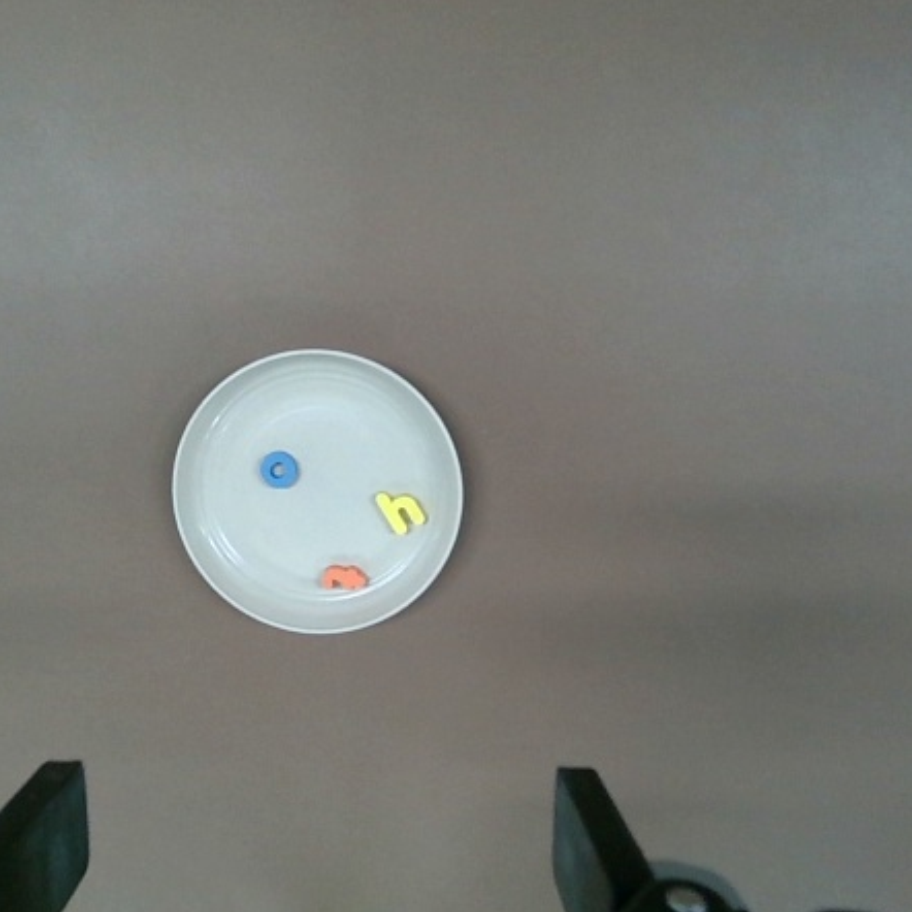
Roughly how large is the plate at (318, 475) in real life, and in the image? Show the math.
True span ≈ 19.8 cm
Opposite edges: (174, 492), (461, 492)
Apparent span = 461 − 174 = 287 px
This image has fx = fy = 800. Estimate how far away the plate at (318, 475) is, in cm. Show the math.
Depth = focal length × true span ÷ apparent span = 800 × 19.8 ÷ 287 = 55.2 cm
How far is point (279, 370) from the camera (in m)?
0.538
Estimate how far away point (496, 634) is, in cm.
58.9
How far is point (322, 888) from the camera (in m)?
0.644
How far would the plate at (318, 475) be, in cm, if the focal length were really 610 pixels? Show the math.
Depth = focal length × true span ÷ apparent span = 610 × 19.8 ÷ 287 = 42.1 cm
